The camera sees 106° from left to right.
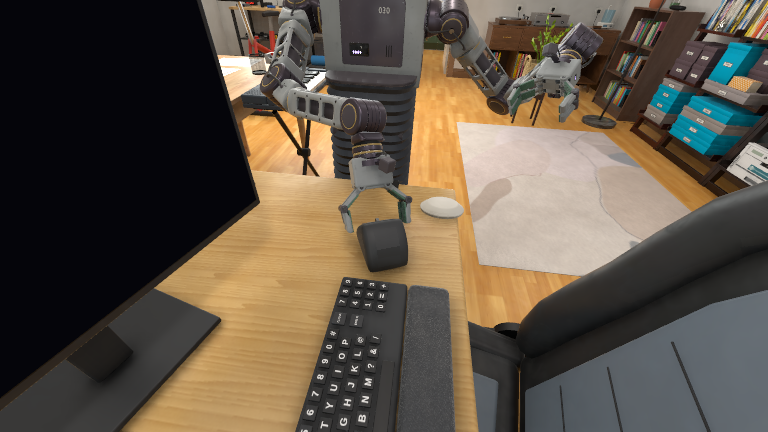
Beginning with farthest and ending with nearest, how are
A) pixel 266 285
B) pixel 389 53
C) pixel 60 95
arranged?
pixel 389 53 > pixel 266 285 > pixel 60 95

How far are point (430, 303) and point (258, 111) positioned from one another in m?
3.324

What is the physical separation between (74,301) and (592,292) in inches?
27.86

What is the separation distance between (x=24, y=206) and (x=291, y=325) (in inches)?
13.78

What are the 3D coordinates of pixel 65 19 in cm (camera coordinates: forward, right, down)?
(25.6, -27.6, -17.1)

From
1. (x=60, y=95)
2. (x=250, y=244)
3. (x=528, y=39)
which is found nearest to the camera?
(x=60, y=95)

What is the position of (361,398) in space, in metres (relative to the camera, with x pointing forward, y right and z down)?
(0.394, -0.030, 0.244)

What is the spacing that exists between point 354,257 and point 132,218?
0.376m

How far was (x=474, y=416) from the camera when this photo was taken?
40.5 cm

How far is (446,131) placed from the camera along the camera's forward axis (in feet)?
10.010

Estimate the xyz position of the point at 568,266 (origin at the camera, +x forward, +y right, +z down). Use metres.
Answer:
(1.617, 1.012, 0.277)

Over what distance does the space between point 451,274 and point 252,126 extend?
3024 mm

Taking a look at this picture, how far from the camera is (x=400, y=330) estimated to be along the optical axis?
477 mm

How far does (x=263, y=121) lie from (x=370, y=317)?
3.151 meters

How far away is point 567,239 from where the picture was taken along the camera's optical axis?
178.9 centimetres

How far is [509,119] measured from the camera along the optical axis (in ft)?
11.058

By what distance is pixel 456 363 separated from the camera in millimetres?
460

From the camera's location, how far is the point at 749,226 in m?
0.343

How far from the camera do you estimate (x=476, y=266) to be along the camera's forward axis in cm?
160.6

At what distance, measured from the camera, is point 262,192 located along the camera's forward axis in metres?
0.810

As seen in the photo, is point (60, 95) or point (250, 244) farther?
point (250, 244)

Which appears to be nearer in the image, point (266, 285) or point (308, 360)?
point (308, 360)

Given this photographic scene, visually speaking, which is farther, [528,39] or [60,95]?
[528,39]
